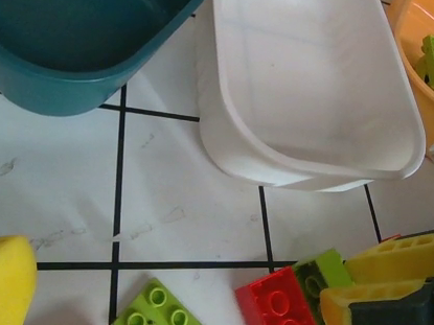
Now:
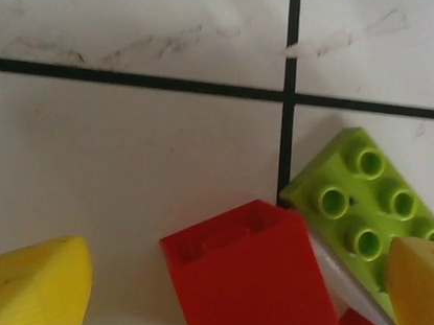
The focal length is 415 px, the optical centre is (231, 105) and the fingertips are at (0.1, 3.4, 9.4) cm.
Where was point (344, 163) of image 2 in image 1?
[145, 299]
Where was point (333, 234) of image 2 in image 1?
out of view
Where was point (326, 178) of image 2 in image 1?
[134, 309]
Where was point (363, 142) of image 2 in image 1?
[155, 285]
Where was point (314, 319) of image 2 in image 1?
out of view
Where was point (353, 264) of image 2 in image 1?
out of view
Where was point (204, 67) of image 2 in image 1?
[63, 253]
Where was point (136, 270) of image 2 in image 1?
out of view
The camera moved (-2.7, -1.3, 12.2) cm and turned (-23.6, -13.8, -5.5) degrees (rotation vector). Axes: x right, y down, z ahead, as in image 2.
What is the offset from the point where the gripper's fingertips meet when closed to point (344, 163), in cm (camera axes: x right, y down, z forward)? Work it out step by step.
Match in image 1: (145, 299)
Lens distortion: small
Corrected for the turn = (145, 299) rotated by (23.6, 13.8, 5.5) degrees = (242, 110)
Parallax in x = 242 - 344 = -102 px
Pixels from centre = 242 - 231 = 11 px
Depth = (focal length * move right - pixels from centre * move ahead) / parallax = (415 * (-2.7) - 11 * 12.2) / (-102) = (-1120.5 - 134.2) / (-102) = -1254.7 / (-102) = 12.3 cm
Right of the camera = (x - centre x) * depth / focal length = (344 - 231) * 12.3 / 415 = 3.3 cm
Down from the camera = (y - centre y) * depth / focal length = (163 - 105) * 12.3 / 415 = 1.7 cm
Offset = (right, down, depth) - fingertips = (3.3, 1.7, 12.3) - (0.1, 3.4, 9.4) = (3.2, -1.7, 2.9) cm
Between the fingers? no
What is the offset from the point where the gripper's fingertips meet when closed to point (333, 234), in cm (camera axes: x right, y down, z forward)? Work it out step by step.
Match in image 1: out of view, so can't triangulate
Depth ~ 11.8 cm
Right of the camera = (x - centre x) * depth / focal length = (333 - 231) * 11.8 / 415 = 2.9 cm
Down from the camera = (y - centre y) * depth / focal length = (234 - 105) * 11.8 / 415 = 3.7 cm
Offset = (right, down, depth) - fingertips = (2.9, 3.7, 11.8) - (0.1, 3.4, 9.4) = (2.8, 0.3, 2.4) cm
Between the fingers? no
